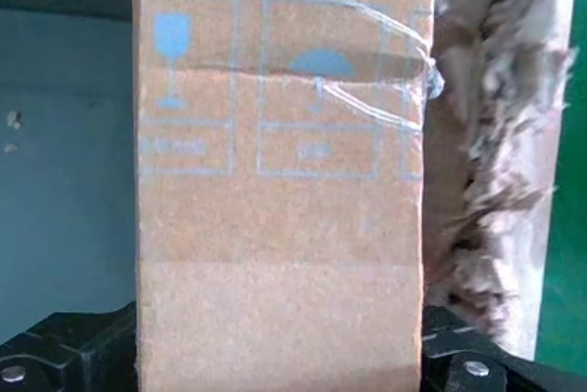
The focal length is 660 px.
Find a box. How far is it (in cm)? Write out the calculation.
Pixel: (279, 194)
Opposite edges: (138, 232), (418, 232)
Size in pixels = 418 - 138 = 280 px
Actual size: about 5.0 cm
Distance from the camera = focal length * actual size / size in pixels = 660 * 5.0 / 280 = 11.8 cm
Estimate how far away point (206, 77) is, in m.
0.114
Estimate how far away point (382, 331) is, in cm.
12.0
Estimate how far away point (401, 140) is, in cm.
11.8
